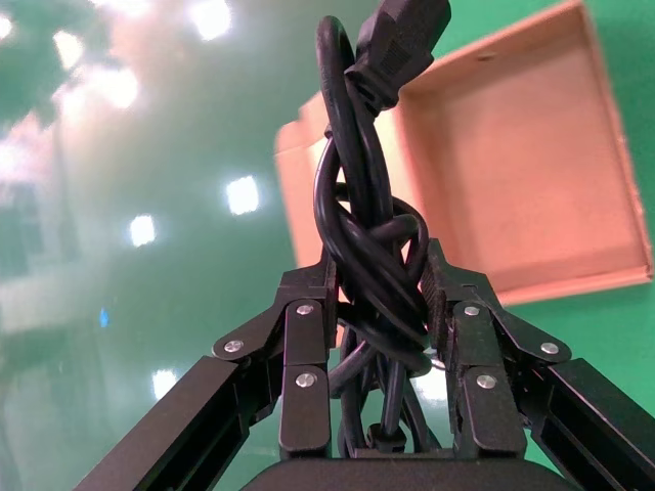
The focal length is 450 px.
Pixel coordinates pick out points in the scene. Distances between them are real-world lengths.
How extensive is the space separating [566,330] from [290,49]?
439 mm

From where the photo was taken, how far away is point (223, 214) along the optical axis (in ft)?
2.145

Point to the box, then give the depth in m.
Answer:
(525, 163), 0.393 m

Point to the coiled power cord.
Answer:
(372, 247)

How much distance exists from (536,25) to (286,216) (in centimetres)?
35.1

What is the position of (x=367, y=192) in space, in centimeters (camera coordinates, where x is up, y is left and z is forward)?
(1.7, -1.3, 14.2)

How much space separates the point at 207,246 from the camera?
2.250ft

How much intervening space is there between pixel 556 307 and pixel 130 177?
68.7 cm

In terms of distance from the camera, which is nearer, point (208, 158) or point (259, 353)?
point (259, 353)

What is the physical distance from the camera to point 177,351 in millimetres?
772

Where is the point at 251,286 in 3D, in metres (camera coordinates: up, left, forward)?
(-0.059, 0.108, 0.643)

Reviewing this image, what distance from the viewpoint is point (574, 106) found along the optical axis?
1.200 ft

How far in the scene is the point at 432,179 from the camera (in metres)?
0.437

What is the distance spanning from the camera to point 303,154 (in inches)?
20.99

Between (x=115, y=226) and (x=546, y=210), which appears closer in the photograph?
(x=546, y=210)

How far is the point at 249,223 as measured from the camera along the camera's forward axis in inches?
24.66

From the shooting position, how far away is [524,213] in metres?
0.399

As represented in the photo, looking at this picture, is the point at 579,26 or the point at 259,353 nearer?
the point at 259,353

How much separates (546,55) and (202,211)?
498mm
